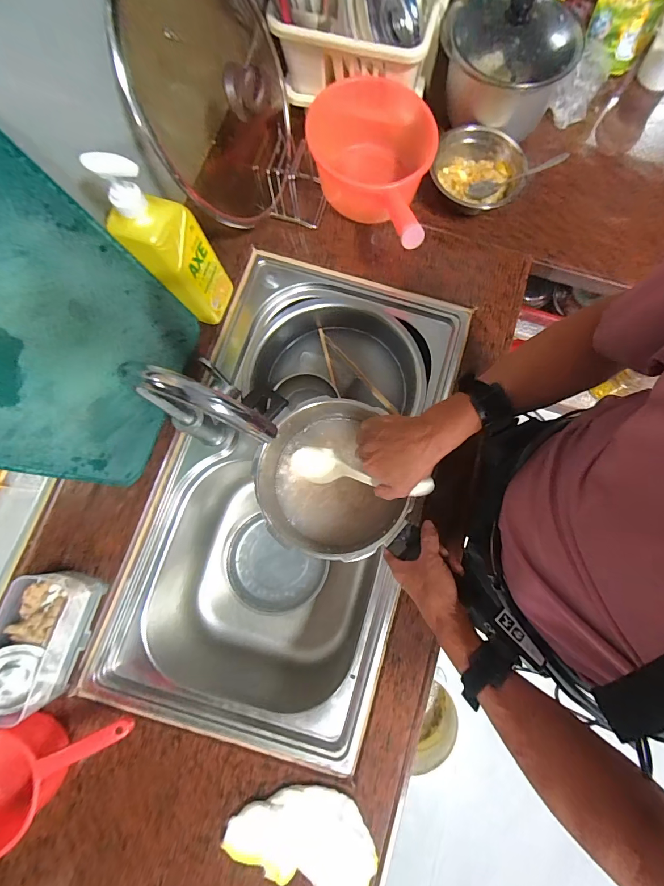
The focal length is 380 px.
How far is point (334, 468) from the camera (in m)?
0.534
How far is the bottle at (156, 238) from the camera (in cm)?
52.0
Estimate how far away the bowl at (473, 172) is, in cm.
70.7
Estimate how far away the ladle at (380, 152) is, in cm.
65.9
